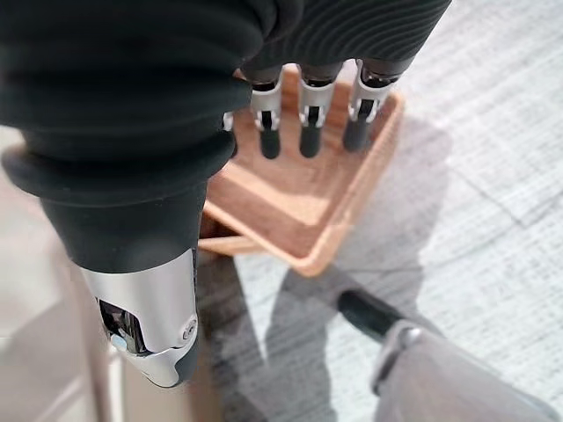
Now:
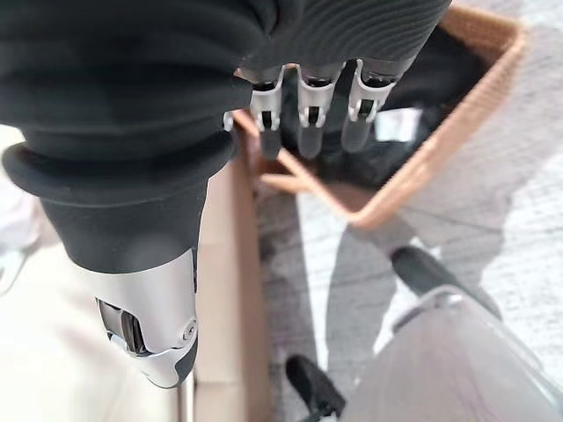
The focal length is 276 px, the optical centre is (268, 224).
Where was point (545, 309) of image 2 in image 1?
[476, 321]
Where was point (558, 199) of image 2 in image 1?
[451, 224]
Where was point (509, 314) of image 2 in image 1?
[450, 332]
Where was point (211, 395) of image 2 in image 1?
out of view
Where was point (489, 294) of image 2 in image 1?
[428, 318]
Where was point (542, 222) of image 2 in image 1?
[446, 245]
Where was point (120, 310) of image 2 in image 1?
on the gripper
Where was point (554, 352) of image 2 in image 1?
[498, 358]
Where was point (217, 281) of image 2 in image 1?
hidden
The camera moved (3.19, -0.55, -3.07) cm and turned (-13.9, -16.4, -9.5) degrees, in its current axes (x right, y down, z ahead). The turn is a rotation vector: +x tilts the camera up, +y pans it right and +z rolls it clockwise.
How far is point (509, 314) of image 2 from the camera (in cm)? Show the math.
Match in image 1: (450, 332)
Lens distortion: small
With the camera's turn undone = (450, 332) rotated by (13.9, 16.4, 9.5) degrees = (547, 317)
Disparity in x = 547 - 509 = 38 px
Pixels from centre = 547 - 268 = 279 px
Depth = (focal length * move right - pixels from centre * move ahead) / disparity = (276 * 3.19 - 279 * (-3.07)) / 38 = (880.44 - (-856.53)) / 38 = 1736.97 / 38 = 45.7 cm
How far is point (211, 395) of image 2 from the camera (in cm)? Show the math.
Match in image 1: out of view, so can't triangulate
Estimated depth ≈ 42.2 cm
